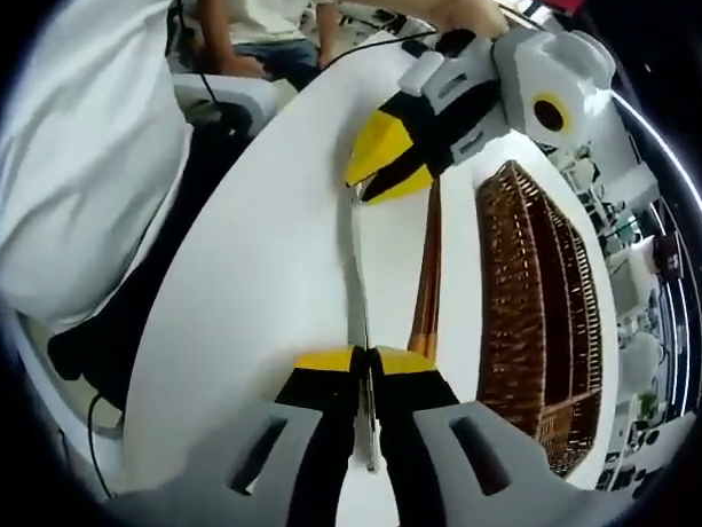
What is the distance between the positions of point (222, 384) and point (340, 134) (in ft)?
0.650

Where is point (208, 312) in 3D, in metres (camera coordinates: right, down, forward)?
(-0.071, 0.025, 0.106)

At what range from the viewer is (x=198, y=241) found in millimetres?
114

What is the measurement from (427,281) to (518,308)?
0.078 meters

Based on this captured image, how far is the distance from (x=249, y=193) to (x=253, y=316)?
7.4 centimetres

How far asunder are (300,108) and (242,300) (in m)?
0.168

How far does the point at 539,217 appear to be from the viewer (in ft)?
0.748

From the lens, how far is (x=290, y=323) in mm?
122

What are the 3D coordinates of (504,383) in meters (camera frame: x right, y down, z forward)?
(0.109, 0.089, 0.135)

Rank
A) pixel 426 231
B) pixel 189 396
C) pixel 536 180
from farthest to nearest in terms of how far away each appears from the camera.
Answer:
pixel 536 180, pixel 426 231, pixel 189 396

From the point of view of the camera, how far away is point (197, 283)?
107 mm

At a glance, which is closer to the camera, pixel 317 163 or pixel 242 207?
pixel 242 207

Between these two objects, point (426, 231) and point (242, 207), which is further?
point (426, 231)

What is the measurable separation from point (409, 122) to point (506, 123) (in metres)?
0.093

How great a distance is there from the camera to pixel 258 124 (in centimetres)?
32.0

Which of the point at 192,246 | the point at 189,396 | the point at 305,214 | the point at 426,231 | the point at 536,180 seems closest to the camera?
the point at 189,396

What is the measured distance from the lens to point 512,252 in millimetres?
175

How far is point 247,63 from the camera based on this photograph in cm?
41.9

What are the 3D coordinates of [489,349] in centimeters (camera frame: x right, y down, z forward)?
(10.8, 7.1, 16.1)

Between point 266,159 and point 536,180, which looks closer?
point 266,159

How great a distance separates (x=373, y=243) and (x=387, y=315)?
0.159 ft

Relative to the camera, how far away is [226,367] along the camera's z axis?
0.328 ft

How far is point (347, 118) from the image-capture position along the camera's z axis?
0.198 m
